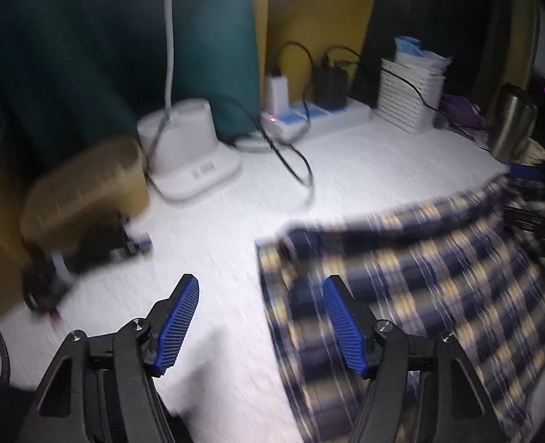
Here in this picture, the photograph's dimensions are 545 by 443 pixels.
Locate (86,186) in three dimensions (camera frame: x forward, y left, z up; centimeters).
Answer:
(16.7, 17.8, 3.3)

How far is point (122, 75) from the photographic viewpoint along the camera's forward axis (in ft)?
0.579

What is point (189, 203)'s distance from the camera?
0.752 ft

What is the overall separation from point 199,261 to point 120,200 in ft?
0.316

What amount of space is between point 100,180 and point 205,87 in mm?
155

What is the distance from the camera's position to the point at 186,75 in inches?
8.09

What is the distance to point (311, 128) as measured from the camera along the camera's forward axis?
308 mm

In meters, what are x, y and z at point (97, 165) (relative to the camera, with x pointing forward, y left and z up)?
(0.189, 0.186, 0.060)

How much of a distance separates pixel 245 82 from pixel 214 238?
18.7cm

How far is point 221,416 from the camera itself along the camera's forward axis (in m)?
0.105

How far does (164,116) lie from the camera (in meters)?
0.219

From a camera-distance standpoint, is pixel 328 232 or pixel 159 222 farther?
pixel 159 222

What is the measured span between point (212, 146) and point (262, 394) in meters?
0.263

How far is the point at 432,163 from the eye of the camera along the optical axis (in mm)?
278

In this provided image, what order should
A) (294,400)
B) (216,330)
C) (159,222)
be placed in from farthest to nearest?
(159,222) → (216,330) → (294,400)

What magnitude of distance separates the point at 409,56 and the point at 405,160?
0.178 meters

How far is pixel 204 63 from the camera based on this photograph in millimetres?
197

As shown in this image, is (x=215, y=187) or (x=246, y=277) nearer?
(x=246, y=277)

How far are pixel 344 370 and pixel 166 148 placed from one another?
259 millimetres

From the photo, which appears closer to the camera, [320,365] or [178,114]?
[320,365]

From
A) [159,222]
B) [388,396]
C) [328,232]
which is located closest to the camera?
[388,396]

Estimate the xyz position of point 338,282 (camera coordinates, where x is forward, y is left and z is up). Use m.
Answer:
(0.107, -0.032, -0.030)

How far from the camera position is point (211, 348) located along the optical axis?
0.137 metres
